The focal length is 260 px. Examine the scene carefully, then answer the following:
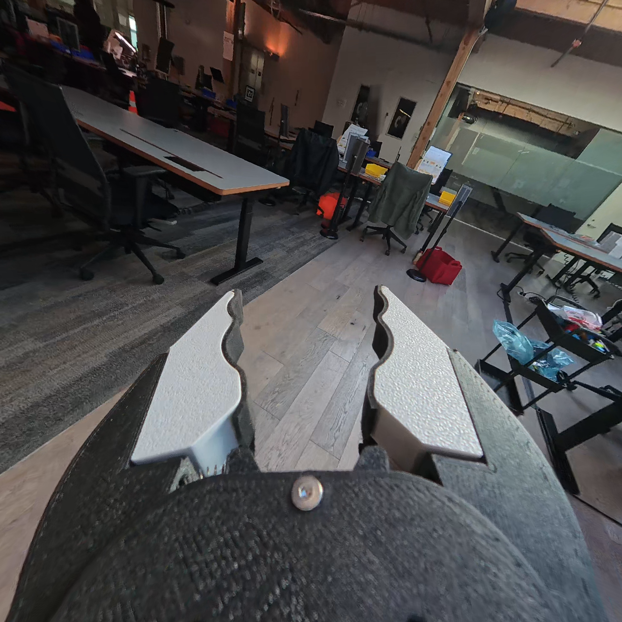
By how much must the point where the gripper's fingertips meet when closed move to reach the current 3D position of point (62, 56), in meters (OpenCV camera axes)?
(-3.820, -3.893, 3.853)

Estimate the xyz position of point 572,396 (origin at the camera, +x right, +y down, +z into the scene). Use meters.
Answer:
(2.094, 0.687, 2.092)

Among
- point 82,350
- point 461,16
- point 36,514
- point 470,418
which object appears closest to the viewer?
point 470,418

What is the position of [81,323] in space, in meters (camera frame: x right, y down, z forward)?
(-1.228, 0.065, 1.398)

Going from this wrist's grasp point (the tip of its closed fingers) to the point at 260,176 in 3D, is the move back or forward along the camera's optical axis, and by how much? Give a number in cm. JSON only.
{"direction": "forward", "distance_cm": 172.5}

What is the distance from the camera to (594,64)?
4.633m

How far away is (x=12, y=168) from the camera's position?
7.770 ft

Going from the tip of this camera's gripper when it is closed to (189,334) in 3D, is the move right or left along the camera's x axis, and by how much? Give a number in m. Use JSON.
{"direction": "left", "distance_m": 0.044}

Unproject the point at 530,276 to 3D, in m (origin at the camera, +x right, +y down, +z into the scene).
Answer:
(3.781, -0.588, 4.490)

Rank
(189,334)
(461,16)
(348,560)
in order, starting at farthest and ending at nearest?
(461,16) → (189,334) → (348,560)

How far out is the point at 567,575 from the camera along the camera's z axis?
0.043 meters

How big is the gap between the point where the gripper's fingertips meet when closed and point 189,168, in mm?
1796

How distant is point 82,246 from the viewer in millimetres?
1869

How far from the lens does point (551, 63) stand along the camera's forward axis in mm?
4826

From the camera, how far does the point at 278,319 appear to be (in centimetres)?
184.9

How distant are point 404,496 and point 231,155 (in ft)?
8.200

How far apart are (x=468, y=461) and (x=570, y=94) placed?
7975 mm

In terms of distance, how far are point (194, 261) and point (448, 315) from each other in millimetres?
2421

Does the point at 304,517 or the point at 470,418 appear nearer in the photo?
the point at 304,517

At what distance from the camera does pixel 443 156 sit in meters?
3.353

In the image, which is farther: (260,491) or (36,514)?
(36,514)

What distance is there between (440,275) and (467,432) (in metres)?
3.370

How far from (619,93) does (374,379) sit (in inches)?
320.84

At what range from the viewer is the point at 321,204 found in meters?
3.769

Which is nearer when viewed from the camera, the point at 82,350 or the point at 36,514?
the point at 36,514

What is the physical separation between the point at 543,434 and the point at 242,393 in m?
2.367

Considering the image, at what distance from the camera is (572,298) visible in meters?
4.231
